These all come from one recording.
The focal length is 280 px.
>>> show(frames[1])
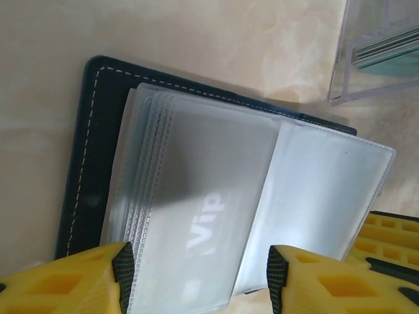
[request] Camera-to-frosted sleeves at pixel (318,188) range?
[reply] about 153 millimeters
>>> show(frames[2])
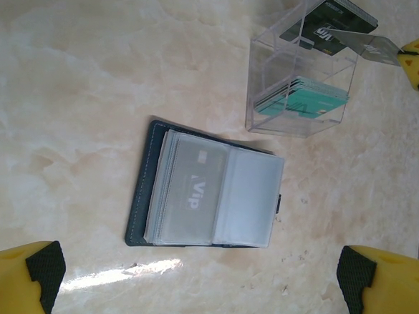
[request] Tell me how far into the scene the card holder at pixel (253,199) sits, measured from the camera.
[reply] about 286 millimeters
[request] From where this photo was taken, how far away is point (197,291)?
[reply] about 272 millimeters
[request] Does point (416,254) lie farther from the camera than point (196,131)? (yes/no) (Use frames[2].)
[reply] yes
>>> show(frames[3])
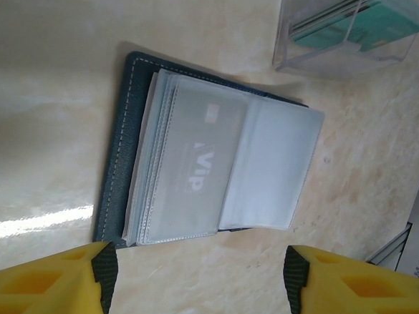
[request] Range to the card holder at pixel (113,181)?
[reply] about 139 millimeters
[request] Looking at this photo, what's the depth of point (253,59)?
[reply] about 183 millimeters
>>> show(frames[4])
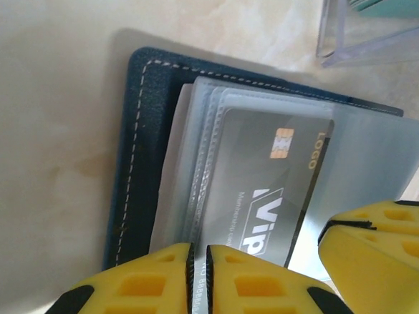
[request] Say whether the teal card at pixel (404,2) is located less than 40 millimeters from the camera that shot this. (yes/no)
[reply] no
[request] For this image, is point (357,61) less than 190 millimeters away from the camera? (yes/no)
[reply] yes
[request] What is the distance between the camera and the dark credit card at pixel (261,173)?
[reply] about 101 millimeters
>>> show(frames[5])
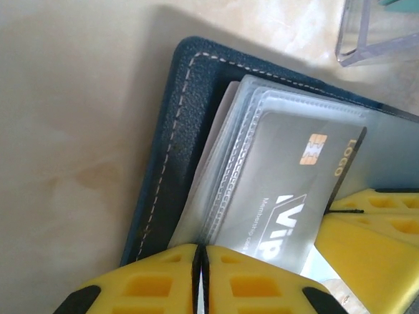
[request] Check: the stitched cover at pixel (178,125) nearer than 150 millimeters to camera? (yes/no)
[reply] yes
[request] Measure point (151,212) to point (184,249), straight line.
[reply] about 17 millimeters
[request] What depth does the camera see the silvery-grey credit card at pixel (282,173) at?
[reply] about 91 millimeters
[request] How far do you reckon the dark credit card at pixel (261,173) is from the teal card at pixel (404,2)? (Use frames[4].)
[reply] about 80 millimeters
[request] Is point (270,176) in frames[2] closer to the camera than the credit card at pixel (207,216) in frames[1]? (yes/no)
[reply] no
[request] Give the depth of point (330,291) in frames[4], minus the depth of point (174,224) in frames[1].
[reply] -42 millimeters
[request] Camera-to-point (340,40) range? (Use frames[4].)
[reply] about 112 millimeters
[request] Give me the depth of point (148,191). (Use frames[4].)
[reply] about 86 millimeters
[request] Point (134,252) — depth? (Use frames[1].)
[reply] about 100 millimeters
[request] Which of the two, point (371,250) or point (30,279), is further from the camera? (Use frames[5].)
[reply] point (371,250)
